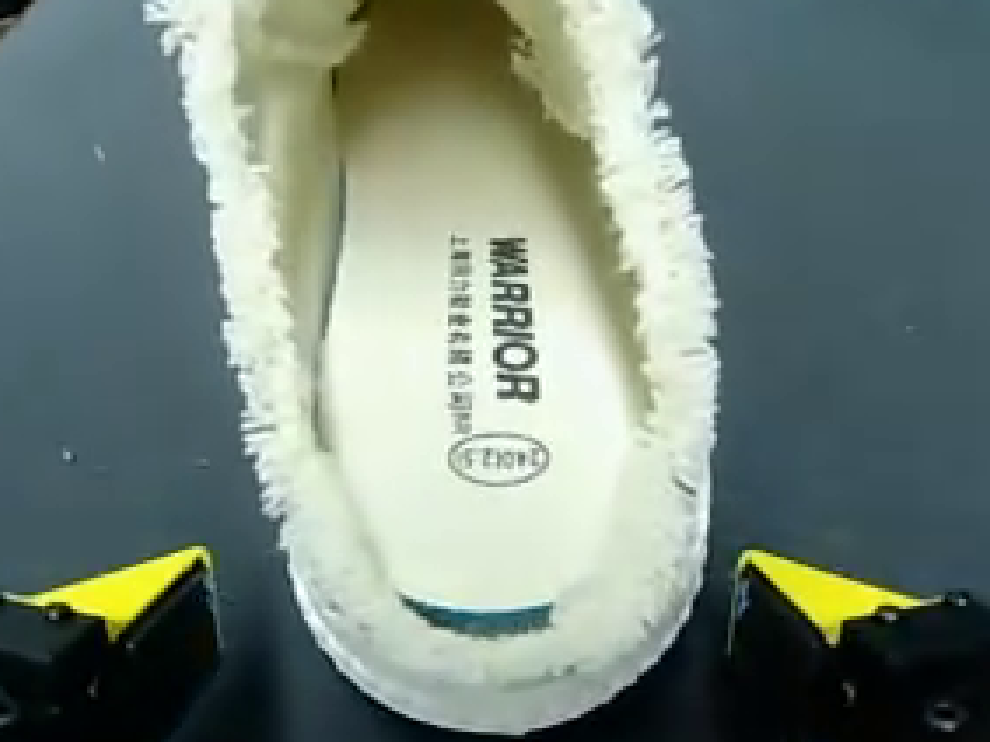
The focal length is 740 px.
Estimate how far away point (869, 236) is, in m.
0.20
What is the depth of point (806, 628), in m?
0.07
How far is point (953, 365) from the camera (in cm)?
16.5
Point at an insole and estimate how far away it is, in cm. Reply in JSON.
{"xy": [474, 411], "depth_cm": 13.7}
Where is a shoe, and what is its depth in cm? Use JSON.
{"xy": [543, 400], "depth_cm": 13.8}
